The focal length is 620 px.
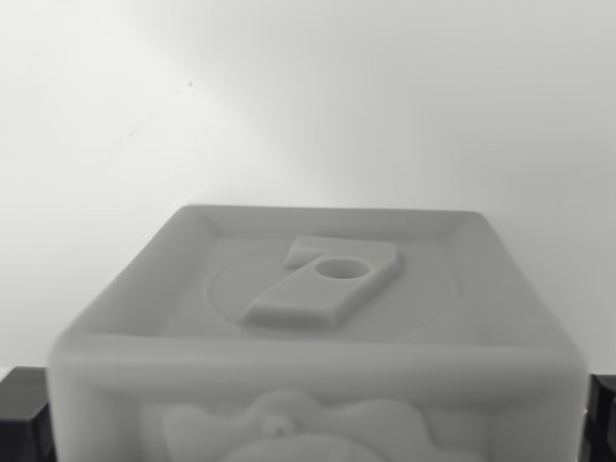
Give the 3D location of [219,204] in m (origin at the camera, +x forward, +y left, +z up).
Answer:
(0.116, 0.016, 0.005)

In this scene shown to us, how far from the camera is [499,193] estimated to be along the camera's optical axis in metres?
0.112

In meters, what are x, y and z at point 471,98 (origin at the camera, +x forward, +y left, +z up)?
(0.108, -0.029, 0.023)

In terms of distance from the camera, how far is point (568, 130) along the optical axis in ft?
0.356

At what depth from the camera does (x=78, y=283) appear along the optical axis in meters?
0.122

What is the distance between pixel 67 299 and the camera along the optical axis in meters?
0.123

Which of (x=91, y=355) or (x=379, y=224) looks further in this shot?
(x=379, y=224)

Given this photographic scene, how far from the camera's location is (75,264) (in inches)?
4.76

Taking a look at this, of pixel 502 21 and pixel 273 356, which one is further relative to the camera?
pixel 502 21

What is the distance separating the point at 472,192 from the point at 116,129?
65 mm

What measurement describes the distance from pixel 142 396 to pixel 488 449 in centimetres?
3.7

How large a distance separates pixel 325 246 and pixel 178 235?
2.4 cm

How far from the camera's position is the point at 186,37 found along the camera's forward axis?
10.8cm

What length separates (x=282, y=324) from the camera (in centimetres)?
7.9

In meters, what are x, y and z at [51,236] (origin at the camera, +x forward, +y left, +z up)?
(0.120, 0.048, -0.001)

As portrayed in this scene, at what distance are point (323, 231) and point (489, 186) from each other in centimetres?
3.1

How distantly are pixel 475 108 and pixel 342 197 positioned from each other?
2.8cm

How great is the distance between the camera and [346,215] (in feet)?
0.374

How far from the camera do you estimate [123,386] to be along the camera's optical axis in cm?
6.5

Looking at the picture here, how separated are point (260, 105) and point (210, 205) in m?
0.021

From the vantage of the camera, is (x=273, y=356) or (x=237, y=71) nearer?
(x=273, y=356)
